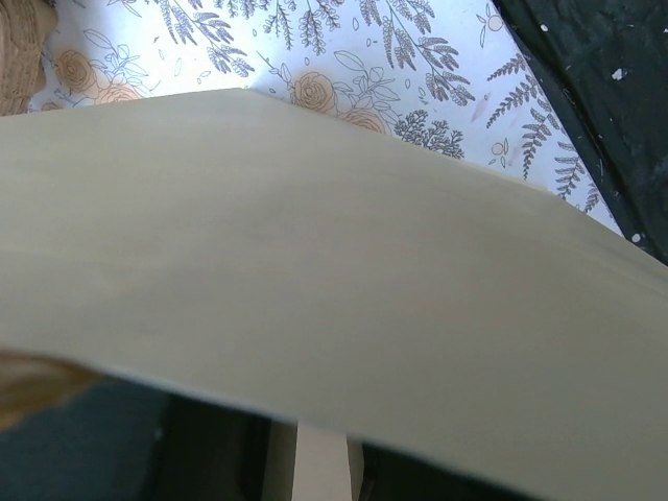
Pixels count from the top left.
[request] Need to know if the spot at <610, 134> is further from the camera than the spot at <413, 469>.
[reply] yes
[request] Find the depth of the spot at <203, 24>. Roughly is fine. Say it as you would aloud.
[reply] ten inches
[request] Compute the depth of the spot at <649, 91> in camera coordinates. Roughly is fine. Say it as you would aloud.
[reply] nine inches
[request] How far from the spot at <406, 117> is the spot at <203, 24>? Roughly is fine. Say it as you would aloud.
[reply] six inches
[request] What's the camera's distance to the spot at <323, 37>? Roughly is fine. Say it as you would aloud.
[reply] ten inches
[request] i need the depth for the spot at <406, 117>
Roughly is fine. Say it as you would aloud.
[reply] ten inches
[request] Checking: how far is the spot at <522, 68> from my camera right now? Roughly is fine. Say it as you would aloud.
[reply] ten inches
